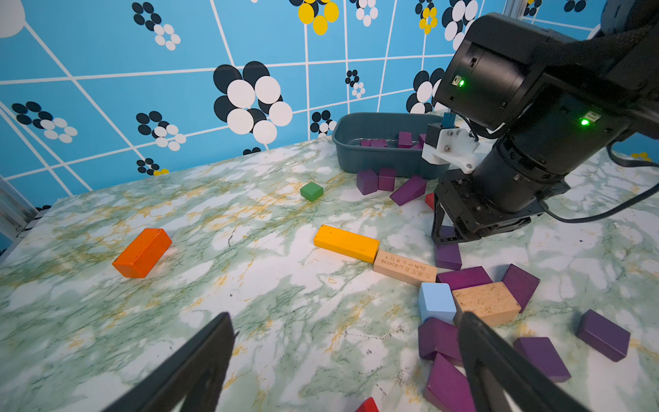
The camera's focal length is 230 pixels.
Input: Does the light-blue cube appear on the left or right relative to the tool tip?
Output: Right.
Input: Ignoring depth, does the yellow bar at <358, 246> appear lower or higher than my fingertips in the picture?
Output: Higher.
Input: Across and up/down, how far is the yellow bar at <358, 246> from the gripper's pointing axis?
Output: Right by 2.5 cm / down by 11.8 cm.
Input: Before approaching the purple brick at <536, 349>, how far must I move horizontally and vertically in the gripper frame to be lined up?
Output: Right by 18.5 cm / down by 13.5 cm.
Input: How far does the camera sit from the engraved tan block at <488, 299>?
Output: 24.3 cm.
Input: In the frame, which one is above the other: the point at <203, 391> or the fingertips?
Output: The fingertips.
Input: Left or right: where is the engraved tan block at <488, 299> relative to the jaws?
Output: Right.
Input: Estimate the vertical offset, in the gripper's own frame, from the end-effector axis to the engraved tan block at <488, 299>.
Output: Down by 11.6 cm.
